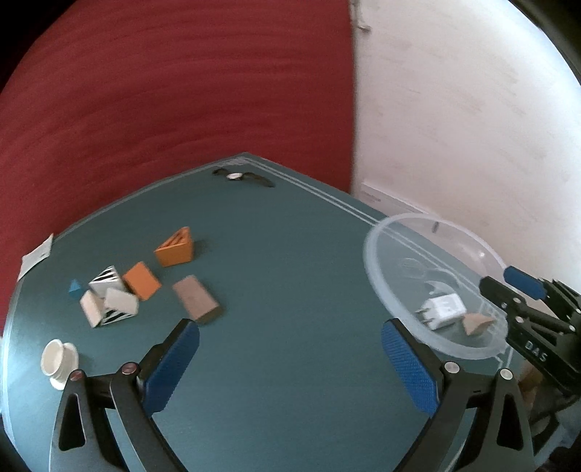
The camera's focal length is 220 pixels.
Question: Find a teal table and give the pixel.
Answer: 290,272

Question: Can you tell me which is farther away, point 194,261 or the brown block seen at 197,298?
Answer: Point 194,261

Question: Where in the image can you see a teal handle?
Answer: Can't see any teal handle

